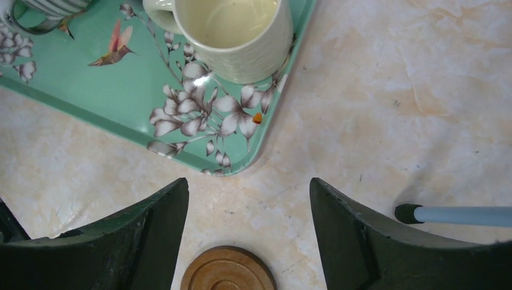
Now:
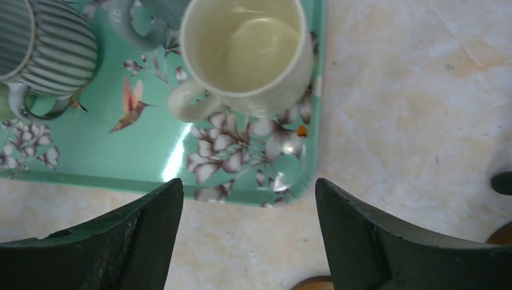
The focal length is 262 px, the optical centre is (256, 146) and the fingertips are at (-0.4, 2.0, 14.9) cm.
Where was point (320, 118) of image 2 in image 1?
[274, 111]
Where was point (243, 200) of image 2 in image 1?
[188, 162]
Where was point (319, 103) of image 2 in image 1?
[277, 97]
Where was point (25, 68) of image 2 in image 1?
out of view
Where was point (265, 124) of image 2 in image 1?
[229, 102]
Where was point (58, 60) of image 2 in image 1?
out of view
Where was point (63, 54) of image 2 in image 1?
out of view
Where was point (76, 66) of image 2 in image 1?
out of view
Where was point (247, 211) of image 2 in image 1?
[190, 172]
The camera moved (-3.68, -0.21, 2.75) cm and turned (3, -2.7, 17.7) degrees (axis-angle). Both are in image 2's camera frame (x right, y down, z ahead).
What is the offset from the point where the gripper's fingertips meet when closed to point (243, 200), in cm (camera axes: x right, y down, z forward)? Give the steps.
Same point in image 1: (188, 162)
Lens distortion: small
Corrected for the turn = (188, 162) rotated by (-3, 2.7, -17.7) degrees = (211, 193)
Parallax in x = 211 − 243 = -32 px
Pixels from centre = 211 − 256 = -45 px
Depth = (focal length × move right − pixels from centre × move ahead) ÷ parallax = (262 × (-3.68) − (-45) × 2.75) ÷ (-32) = (-964.16 − (-123.75)) ÷ (-32) = -840.41 ÷ (-32) = 26.3 cm
Right of the camera = (x − centre x) × depth ÷ focal length = (243 − 256) × 26.3 ÷ 262 = -1.3 cm
Down from the camera = (y − centre y) × depth ÷ focal length = (200 − 146) × 26.3 ÷ 262 = 5.4 cm
From the fingertips = (right, down, depth) − fingertips = (-1.3, 5.4, 26.3) − (-0.4, 2.0, 14.9) = (-0.9, 3.4, 11.4) cm
If I closed now, would that point be between the fingertips? no
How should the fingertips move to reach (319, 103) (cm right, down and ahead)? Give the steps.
Same point in image 1: (277, 97)
Lens distortion: small
Corrected for the turn = (277, 97) rotated by (-3, 2.7, -17.7) degrees = (275, 105)
Parallax in x = 275 − 319 = -44 px
Pixels from centre = 275 − 256 = 19 px
Depth = (focal length × move right − pixels from centre × move ahead) ÷ parallax = (262 × (-3.68) − 19 × 2.75) ÷ (-44) = (-964.16 − 52.25) ÷ (-44) = -1016.41 ÷ (-44) = 23.1 cm
Right of the camera = (x − centre x) × depth ÷ focal length = (319 − 256) × 23.1 ÷ 262 = 5.6 cm
Down from the camera = (y − centre y) × depth ÷ focal length = (103 − 146) × 23.1 ÷ 262 = -3.8 cm
From the fingertips = (right, down, depth) − fingertips = (5.6, -3.8, 23.1) − (-0.4, 2.0, 14.9) = (6.0, -5.8, 8.2) cm
If I closed now, would that point be between the fingertips? no
